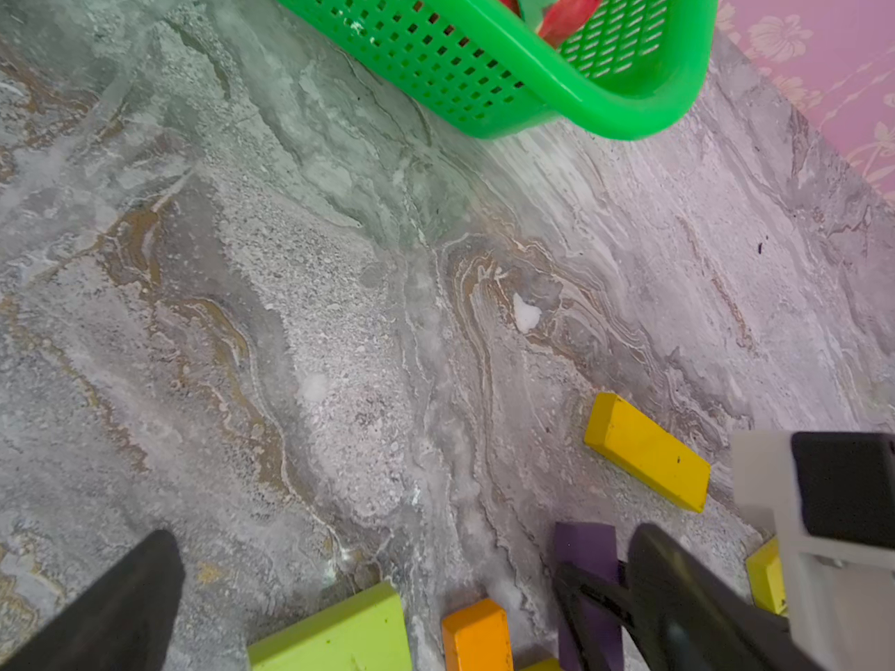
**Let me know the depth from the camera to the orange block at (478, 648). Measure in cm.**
20.6 cm.

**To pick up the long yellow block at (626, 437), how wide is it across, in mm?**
33 mm or so.

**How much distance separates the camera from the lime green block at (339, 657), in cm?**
The lime green block at (339, 657) sits about 17.9 cm away.

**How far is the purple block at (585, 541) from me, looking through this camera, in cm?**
24.2 cm or so.

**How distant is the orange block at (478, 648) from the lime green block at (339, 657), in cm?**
6.5 cm or so.

